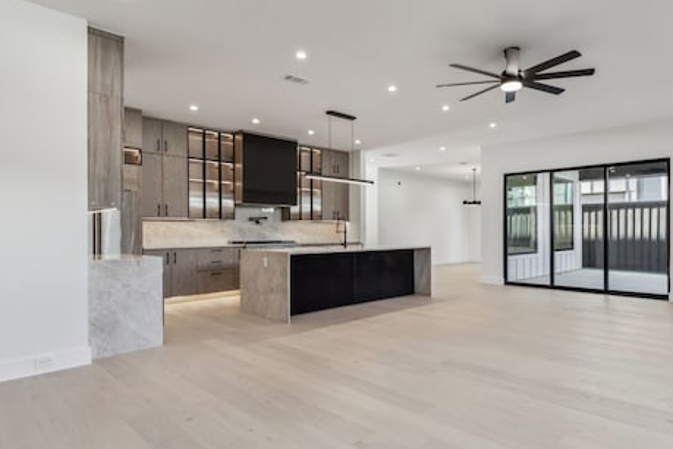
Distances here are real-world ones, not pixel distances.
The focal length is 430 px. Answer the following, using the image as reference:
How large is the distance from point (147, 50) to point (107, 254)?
2.48 meters

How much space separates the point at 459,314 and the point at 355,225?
449 centimetres

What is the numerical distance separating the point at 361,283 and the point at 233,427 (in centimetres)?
433

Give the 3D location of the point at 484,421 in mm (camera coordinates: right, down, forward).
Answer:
(910, 1204, 2540)

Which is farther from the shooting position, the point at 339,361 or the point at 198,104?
the point at 198,104

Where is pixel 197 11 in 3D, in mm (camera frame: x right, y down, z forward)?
(-1162, -1811, 3801)

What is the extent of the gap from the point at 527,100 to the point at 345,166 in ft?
15.7

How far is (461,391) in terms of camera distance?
3.04 m

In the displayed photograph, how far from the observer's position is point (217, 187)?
7998 millimetres

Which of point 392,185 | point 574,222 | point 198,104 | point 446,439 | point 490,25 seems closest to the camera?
point 446,439

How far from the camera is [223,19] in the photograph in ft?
12.9

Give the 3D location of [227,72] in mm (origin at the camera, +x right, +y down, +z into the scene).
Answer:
(-1250, -1784, 5225)

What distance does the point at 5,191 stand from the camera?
3.67 meters

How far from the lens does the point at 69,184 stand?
12.9ft

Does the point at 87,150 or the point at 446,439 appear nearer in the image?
the point at 446,439

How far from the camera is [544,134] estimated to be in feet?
26.0

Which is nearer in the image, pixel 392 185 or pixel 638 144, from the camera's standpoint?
pixel 638 144

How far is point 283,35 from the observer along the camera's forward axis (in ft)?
13.8

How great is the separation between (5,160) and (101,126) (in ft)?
2.67

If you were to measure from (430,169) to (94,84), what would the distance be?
989 cm

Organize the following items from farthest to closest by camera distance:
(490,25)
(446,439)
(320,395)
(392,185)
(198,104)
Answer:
(392,185)
(198,104)
(490,25)
(320,395)
(446,439)

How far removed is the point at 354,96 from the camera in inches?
235

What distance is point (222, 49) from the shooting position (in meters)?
4.56
